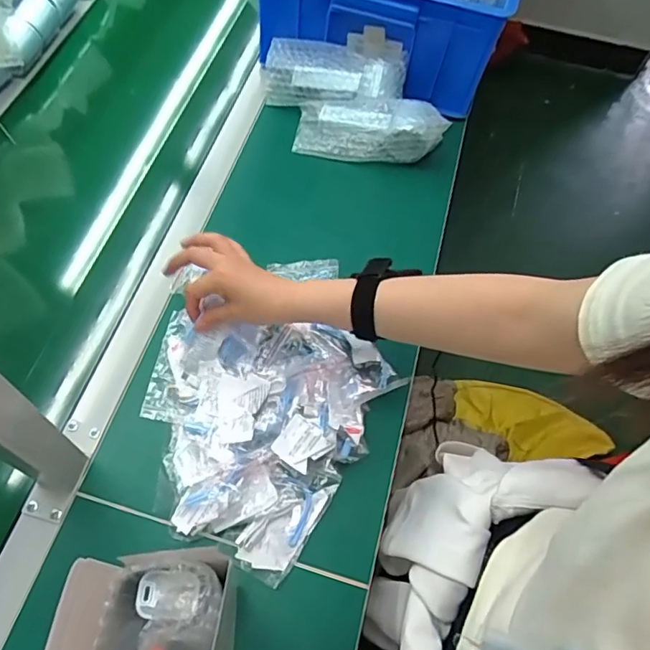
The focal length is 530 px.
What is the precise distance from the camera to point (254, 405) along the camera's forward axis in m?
0.521

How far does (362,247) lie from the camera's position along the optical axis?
95.0 centimetres

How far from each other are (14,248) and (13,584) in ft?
1.962

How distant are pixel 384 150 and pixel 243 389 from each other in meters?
0.405

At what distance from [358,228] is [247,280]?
1.504 ft

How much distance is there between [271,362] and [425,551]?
238mm

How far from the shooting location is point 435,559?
441 mm

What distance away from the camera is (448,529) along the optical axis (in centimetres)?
45.2

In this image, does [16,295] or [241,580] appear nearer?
[241,580]

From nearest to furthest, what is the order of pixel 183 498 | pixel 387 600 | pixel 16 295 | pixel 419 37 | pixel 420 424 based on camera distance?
pixel 183 498 → pixel 387 600 → pixel 419 37 → pixel 16 295 → pixel 420 424

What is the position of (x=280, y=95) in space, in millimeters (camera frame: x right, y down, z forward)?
(-67, -327, 775)

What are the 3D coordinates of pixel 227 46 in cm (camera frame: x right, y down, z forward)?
(-17.0, -47.1, 91.7)

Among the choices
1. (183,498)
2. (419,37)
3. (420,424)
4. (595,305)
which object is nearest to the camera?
(595,305)

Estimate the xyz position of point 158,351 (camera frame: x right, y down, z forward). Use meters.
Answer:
(-0.190, 0.032, 0.587)

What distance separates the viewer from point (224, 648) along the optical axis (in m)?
0.432

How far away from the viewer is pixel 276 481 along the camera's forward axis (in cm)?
52.5

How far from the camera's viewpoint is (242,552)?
0.489 metres

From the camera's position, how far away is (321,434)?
1.712ft

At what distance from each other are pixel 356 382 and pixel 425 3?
0.475 meters

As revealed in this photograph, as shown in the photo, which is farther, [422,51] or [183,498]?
[422,51]

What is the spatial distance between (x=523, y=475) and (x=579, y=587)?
0.629 feet

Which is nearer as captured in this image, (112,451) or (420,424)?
(112,451)

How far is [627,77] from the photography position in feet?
6.629
